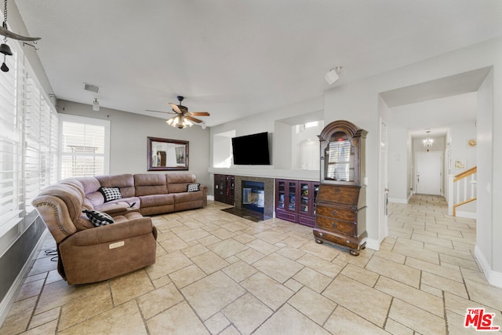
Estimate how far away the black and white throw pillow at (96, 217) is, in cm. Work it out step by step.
Edge pixels: (82, 212), (114, 221)
Actual size ≈ 37.8 cm
Apparent size = √((114 − 82)² + (221 − 212)²) = 33 px
Focal length ≈ 190 px
Depth = focal length × actual size / apparent size = 190 × 37.8 / 33 = 217.6 cm
